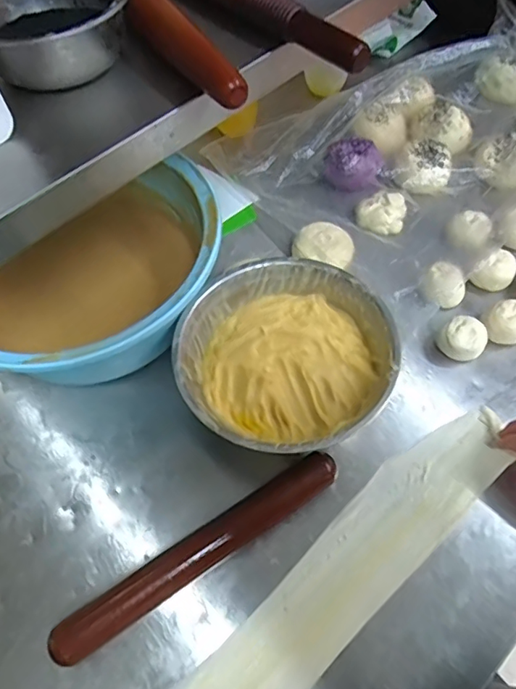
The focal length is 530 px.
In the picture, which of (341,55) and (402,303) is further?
(402,303)

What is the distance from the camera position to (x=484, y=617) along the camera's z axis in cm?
50.8

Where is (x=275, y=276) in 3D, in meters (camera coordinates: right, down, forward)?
(0.022, -0.087, 0.675)

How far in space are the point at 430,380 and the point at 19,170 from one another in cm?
51.2

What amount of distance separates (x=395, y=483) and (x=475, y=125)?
2.092 ft

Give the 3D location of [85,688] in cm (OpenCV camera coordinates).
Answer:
(-16.2, 32.4, 49.7)

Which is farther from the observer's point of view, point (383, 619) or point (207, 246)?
point (207, 246)

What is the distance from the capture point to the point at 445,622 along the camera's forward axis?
0.508 metres

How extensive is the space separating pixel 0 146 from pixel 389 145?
607mm

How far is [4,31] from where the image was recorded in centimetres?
54.9

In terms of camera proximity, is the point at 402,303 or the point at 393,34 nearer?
the point at 402,303

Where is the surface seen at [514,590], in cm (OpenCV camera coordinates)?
(25.2, 24.2, 51.9)

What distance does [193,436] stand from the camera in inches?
24.83

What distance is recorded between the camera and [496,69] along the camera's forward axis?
3.111 feet

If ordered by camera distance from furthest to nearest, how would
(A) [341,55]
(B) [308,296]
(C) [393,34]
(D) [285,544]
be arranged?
1. (C) [393,34]
2. (B) [308,296]
3. (D) [285,544]
4. (A) [341,55]

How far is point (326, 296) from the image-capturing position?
2.211 feet

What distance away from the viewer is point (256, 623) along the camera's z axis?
1.693ft

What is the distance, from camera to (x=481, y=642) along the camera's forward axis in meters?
0.499

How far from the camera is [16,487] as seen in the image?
607 mm

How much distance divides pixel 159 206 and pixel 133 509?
1.361 ft

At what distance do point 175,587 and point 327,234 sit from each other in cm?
49.4

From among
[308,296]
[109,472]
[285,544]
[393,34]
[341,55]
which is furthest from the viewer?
[393,34]

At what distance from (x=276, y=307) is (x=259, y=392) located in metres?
0.119
